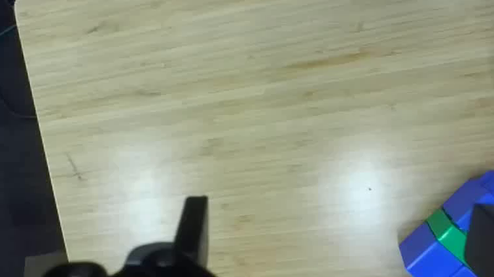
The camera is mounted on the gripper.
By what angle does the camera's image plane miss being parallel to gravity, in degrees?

75

